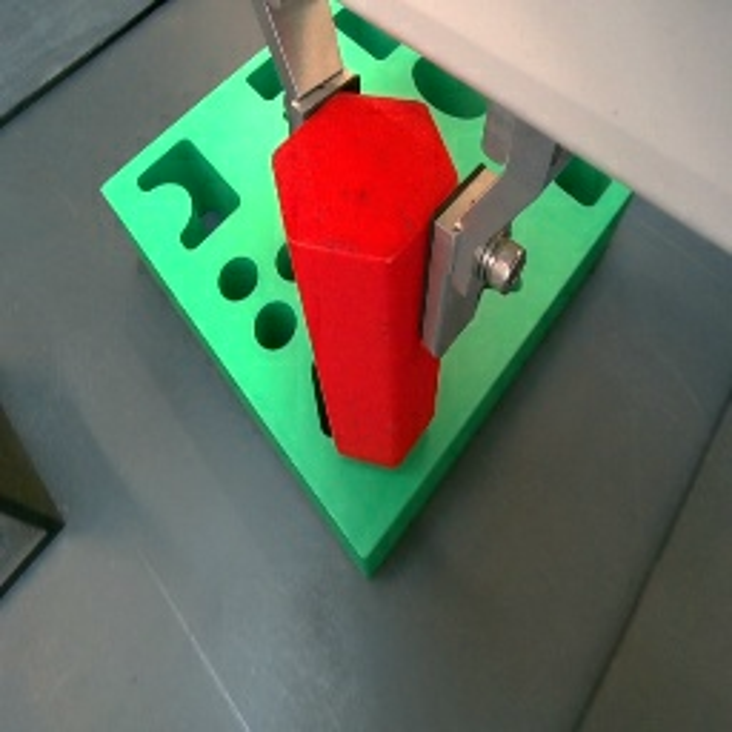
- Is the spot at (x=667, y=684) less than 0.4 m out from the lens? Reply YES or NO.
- YES
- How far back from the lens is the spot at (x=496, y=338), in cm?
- 21.6 cm
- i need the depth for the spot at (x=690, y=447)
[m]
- 0.241 m
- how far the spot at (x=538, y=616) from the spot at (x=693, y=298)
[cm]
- 18.0 cm
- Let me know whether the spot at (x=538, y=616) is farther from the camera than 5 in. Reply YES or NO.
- YES
